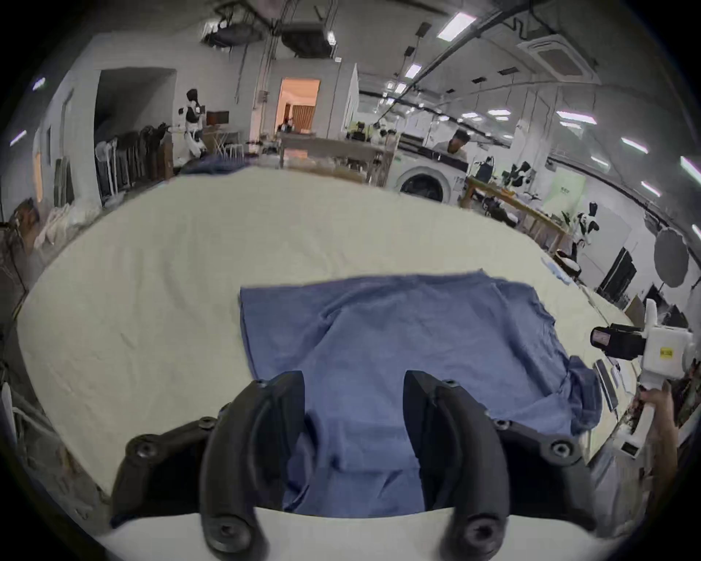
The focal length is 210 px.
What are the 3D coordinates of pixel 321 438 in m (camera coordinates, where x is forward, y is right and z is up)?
(0.136, -0.023, -0.127)

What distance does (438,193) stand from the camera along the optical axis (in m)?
1.420

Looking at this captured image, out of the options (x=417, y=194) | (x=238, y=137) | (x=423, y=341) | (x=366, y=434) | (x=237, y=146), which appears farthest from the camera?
(x=238, y=137)

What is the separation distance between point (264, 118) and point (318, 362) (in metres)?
6.796

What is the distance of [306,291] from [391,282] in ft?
0.425

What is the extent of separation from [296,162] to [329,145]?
1.849 ft

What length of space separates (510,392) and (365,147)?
1.549 m

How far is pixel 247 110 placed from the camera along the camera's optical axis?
3.775m

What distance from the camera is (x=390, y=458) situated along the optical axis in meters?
0.134

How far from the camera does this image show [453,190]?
1.372 metres

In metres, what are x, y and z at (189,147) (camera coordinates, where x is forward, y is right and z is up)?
(2.169, -2.546, 2.122)

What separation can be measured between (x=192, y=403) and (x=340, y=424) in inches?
5.18

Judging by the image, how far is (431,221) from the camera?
604 mm

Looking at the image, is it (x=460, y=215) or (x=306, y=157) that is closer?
(x=460, y=215)

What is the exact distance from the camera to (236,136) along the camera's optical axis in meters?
3.852

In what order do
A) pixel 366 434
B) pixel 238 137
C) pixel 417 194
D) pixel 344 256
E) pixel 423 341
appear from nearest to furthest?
pixel 366 434 < pixel 423 341 < pixel 344 256 < pixel 417 194 < pixel 238 137

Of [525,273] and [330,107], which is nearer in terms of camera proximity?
[525,273]

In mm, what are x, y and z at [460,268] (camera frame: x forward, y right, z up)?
(407, 236, 27)

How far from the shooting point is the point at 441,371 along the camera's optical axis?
0.213m

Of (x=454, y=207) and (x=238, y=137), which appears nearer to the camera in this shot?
(x=454, y=207)

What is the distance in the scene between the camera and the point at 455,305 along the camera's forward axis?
12.10 inches

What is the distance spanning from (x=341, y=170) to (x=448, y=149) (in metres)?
1.443

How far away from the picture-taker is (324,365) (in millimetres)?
193
